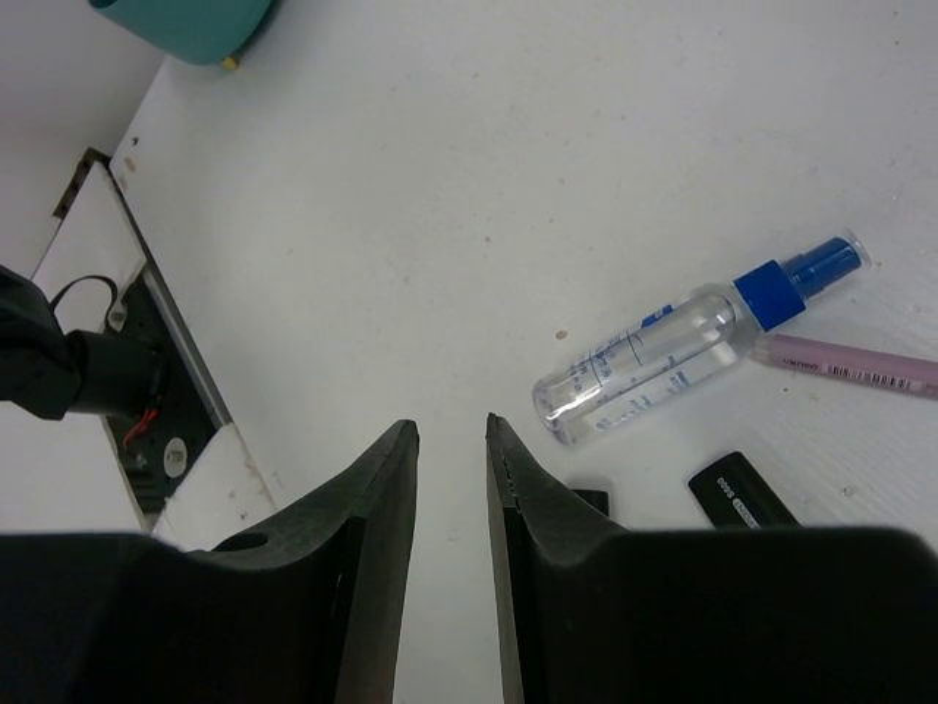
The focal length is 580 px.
For this image, determine the depth of the black marker at (740, 493).
A. 12 cm B. 21 cm C. 36 cm
B.
how much left or right till im lined up with the black marker at (740, 493)
A. 10 cm to the left B. 10 cm to the right
B.
